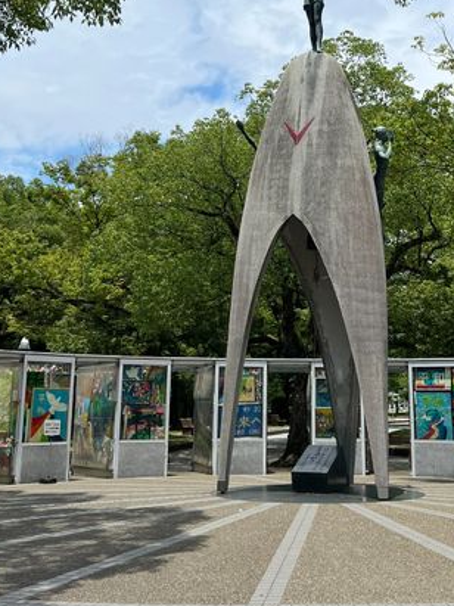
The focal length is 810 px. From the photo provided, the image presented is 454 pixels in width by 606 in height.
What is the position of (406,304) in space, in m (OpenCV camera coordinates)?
(4.81, 0.03, 21.55)

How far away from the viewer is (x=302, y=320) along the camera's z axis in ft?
78.6

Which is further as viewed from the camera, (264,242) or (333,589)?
(264,242)

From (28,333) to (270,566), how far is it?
21.5 meters

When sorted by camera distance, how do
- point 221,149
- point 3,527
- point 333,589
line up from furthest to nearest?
point 221,149 > point 3,527 > point 333,589

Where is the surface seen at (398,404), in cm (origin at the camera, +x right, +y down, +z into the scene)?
(964, 565, 4553)

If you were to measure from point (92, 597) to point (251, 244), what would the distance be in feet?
24.1

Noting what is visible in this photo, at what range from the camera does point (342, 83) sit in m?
13.0

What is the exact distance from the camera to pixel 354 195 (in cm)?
1266

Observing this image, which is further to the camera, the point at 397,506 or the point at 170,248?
the point at 170,248

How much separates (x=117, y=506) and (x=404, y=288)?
11913 mm

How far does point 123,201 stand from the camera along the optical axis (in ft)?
77.5

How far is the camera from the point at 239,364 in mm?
13379

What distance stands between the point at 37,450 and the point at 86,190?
17.9 m

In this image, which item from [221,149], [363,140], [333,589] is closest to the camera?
[333,589]

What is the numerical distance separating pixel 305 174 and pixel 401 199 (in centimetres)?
915

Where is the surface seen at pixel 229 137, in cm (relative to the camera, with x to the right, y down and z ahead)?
(6, -435, 2104)

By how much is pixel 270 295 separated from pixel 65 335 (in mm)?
7164

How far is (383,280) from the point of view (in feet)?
42.4

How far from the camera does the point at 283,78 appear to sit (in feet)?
43.6

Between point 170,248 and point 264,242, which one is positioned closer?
point 264,242

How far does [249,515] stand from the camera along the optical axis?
11148 mm

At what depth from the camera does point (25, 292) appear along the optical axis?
27.9 metres
